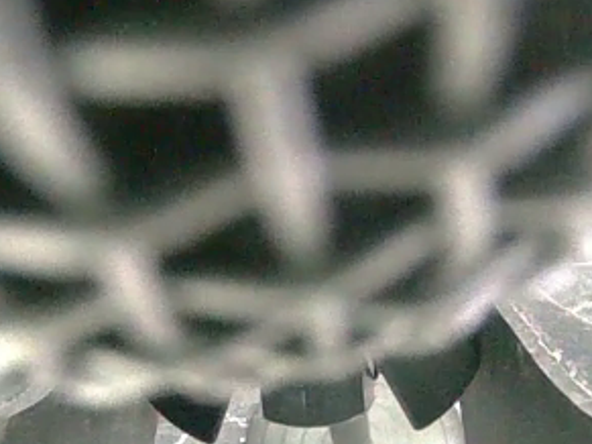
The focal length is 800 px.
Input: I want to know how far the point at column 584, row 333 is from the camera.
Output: 9.8 cm
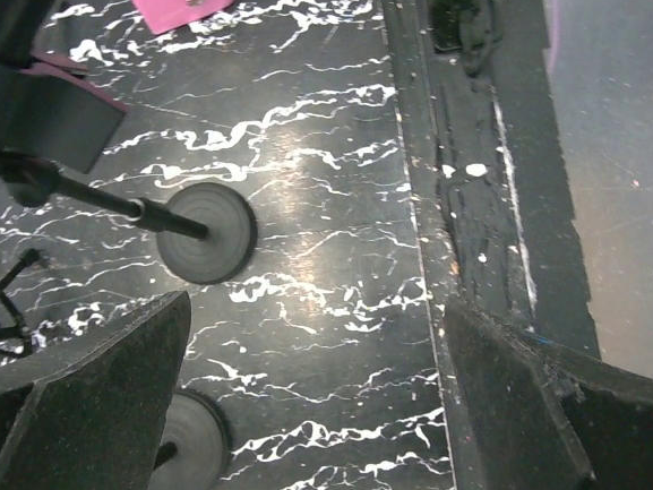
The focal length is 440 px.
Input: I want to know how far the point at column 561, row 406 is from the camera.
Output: 7.9 cm
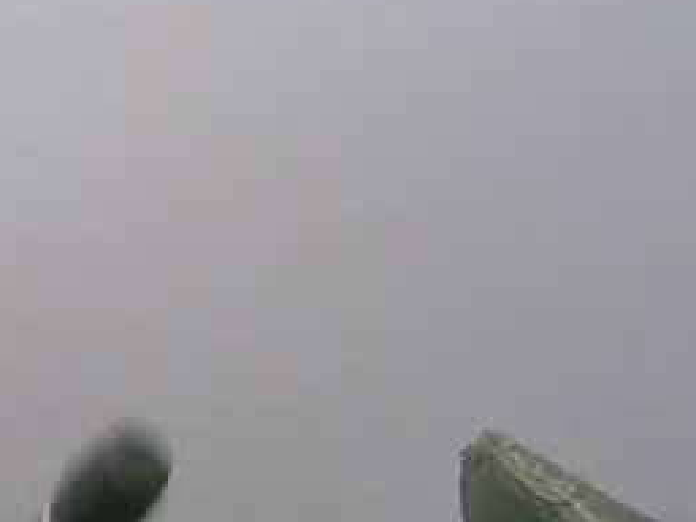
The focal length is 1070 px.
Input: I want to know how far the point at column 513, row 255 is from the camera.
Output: 71.5 cm
